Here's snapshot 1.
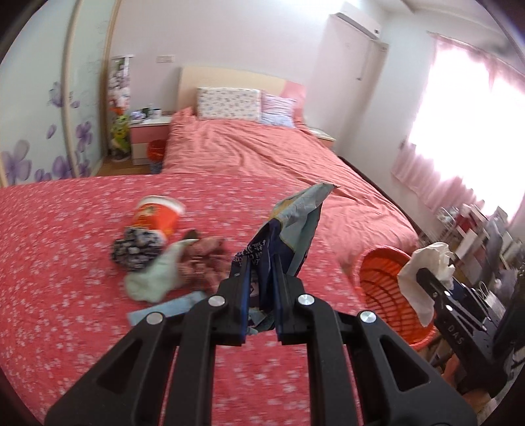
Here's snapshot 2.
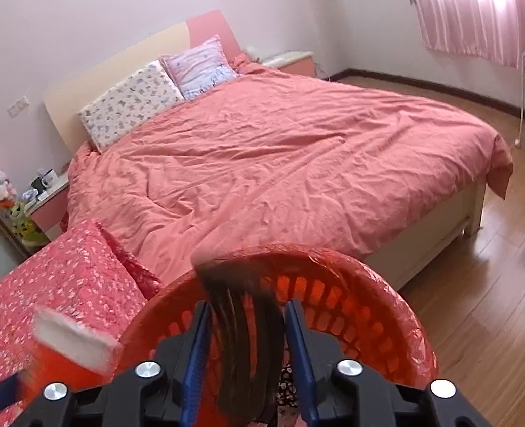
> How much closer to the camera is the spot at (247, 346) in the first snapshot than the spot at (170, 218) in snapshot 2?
659 millimetres
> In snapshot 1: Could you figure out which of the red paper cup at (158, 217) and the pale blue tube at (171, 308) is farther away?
The red paper cup
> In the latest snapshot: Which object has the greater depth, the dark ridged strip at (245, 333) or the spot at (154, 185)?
The spot at (154, 185)
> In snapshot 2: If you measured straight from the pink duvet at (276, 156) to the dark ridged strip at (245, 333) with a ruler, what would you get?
888 millimetres
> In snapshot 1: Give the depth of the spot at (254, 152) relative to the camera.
1358 millimetres
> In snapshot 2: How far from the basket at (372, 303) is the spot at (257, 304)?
142 millimetres
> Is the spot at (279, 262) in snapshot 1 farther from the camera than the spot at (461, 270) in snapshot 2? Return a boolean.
False
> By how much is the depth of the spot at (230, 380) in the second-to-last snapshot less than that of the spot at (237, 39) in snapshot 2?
2073 millimetres
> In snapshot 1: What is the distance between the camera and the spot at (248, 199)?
445 millimetres
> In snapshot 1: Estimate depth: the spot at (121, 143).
1656 millimetres
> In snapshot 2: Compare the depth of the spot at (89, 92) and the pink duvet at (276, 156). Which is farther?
The spot at (89, 92)
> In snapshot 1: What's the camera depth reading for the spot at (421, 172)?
1822 millimetres
